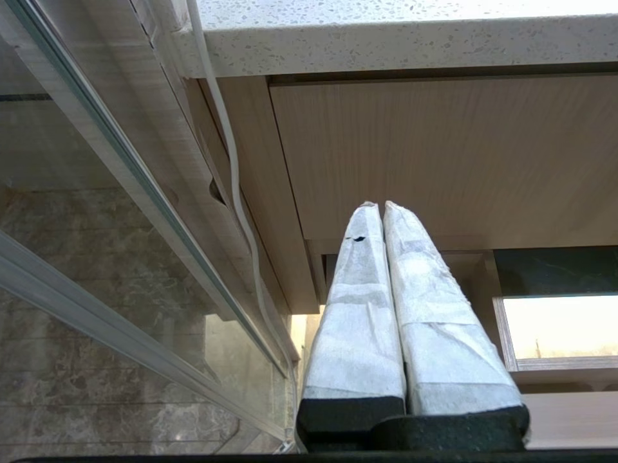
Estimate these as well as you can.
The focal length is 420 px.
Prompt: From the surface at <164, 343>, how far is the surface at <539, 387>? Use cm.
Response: 62 cm

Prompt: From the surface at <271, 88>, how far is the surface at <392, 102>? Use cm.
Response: 11 cm

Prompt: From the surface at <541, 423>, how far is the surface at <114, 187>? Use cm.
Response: 70 cm

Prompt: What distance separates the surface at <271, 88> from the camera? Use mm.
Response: 378 mm

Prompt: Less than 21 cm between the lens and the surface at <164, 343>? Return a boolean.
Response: False

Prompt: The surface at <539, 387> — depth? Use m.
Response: 0.68 m

